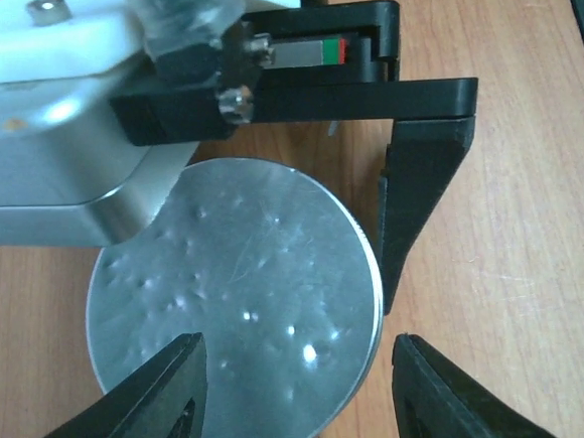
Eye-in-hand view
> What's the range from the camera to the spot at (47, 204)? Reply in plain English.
The camera is 6.1 centimeters from the spot at (47, 204).
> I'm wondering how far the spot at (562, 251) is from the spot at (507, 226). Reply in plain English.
Roughly 2.3 centimeters in a straight line.
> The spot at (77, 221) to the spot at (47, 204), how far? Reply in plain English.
approx 0.5 centimeters
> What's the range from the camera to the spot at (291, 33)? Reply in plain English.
I'd estimate 10.1 centimeters.
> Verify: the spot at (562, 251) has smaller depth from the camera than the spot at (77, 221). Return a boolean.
false
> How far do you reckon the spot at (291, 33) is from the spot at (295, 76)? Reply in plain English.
Best guess: 1.1 centimeters.
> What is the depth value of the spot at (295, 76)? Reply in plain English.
Estimated at 10.3 centimeters.
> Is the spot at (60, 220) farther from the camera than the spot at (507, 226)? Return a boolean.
false
